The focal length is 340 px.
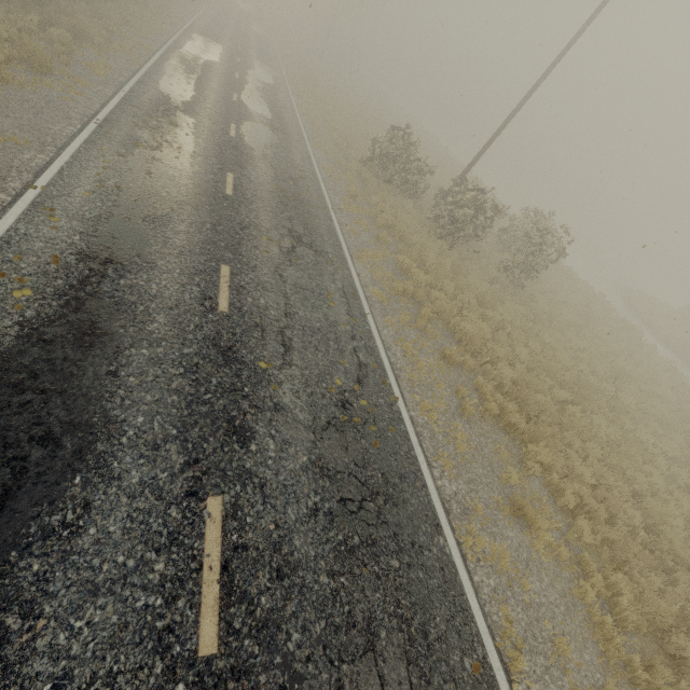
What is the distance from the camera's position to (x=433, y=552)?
204 inches

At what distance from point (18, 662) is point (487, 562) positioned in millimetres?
5866

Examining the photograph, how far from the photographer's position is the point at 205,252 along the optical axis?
24.8 feet

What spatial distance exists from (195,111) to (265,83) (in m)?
11.9

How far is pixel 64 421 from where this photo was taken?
420 cm

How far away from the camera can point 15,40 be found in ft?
36.4

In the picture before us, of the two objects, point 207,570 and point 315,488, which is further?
point 315,488

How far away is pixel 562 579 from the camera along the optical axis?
611cm

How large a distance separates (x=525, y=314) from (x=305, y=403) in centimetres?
1205

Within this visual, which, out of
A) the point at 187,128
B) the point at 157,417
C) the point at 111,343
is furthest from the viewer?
the point at 187,128

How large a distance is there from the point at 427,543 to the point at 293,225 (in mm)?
8792

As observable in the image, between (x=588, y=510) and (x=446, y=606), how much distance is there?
521 centimetres

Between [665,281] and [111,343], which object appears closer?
[111,343]

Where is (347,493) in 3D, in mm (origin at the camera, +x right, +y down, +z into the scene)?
(40, 2222, 5172)

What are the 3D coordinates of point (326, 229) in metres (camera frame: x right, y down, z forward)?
(-0.62, -3.80, 11.31)

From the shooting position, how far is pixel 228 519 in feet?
13.8

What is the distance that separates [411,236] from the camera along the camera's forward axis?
46.8 feet

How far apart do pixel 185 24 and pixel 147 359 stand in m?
31.4

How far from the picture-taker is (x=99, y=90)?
11.5 metres

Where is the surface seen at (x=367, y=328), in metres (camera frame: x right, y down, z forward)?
(0.54, -0.41, 8.48)

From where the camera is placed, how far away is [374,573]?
4.57 meters

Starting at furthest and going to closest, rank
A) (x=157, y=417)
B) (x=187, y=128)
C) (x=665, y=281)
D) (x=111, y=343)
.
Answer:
(x=665, y=281), (x=187, y=128), (x=111, y=343), (x=157, y=417)

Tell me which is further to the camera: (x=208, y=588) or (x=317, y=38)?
(x=317, y=38)
